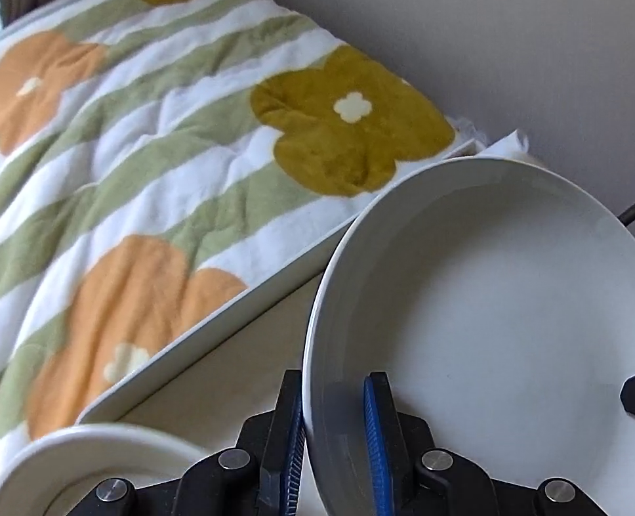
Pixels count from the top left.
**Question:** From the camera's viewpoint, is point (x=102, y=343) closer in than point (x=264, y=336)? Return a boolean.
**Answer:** False

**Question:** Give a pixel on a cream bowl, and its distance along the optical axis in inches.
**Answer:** (x=29, y=471), 5 in

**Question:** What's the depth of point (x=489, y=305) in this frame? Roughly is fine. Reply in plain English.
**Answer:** Approximately 6 in.

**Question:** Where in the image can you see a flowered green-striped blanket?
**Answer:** (x=75, y=175)

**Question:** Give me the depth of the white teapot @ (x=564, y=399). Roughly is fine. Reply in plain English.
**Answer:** There isn't a white teapot in this view.

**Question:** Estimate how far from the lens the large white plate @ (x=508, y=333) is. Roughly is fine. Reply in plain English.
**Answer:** Roughly 6 in.

